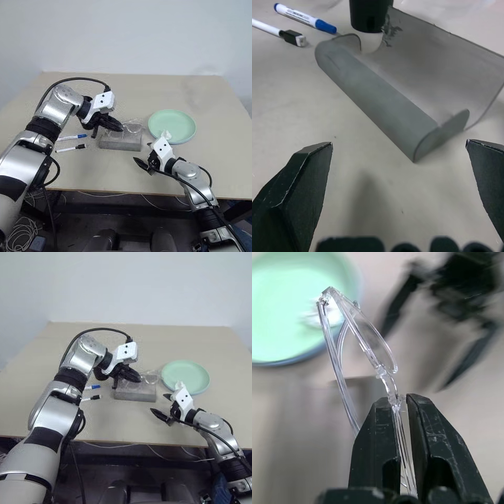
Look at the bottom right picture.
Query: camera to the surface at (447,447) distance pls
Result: 2.5 in
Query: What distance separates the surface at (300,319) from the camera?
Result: 10.2 in
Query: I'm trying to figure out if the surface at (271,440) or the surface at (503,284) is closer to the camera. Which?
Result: the surface at (503,284)
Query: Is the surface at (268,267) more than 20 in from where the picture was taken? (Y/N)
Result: N
